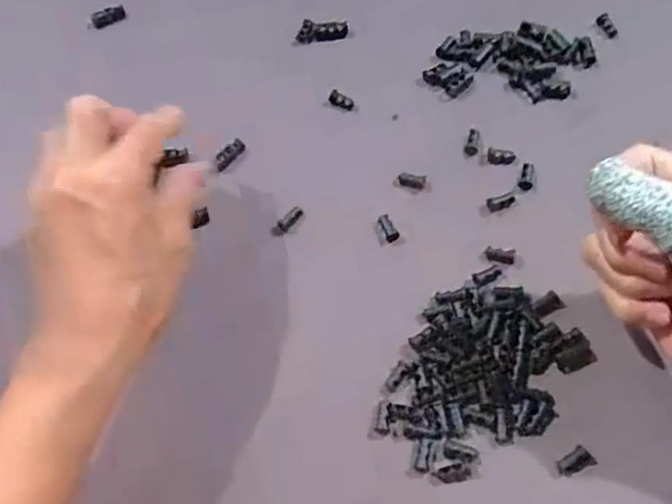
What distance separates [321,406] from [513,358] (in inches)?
4.25

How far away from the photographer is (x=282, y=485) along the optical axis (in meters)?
0.339

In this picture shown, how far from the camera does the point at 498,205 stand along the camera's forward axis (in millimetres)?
377

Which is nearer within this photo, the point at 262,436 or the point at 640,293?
the point at 640,293

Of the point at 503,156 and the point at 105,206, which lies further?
the point at 503,156

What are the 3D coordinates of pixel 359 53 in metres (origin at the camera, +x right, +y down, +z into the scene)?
(0.016, -0.136, 0.442)

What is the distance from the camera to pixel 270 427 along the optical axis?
1.132ft

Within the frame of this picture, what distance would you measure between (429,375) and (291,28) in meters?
0.270

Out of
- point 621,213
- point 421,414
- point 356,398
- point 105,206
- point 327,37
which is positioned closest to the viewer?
point 621,213

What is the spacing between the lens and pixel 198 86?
446mm

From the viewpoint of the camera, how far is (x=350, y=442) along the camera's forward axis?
0.352m

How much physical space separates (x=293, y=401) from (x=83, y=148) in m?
0.170

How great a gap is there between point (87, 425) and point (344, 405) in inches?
5.51

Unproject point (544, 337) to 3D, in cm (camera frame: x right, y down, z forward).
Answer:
(11.0, 4.5, 33.6)

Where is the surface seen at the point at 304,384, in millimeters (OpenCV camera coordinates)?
(-18, 74, 355)

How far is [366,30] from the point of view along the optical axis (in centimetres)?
44.6

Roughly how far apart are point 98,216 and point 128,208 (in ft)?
0.052

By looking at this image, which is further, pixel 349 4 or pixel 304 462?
pixel 349 4

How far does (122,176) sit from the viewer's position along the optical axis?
297mm

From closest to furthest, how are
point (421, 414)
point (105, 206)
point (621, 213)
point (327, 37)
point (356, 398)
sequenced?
1. point (621, 213)
2. point (105, 206)
3. point (421, 414)
4. point (356, 398)
5. point (327, 37)

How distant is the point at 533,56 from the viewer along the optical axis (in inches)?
16.62

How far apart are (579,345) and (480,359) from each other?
0.053 meters

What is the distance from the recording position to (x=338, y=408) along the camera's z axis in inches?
14.01
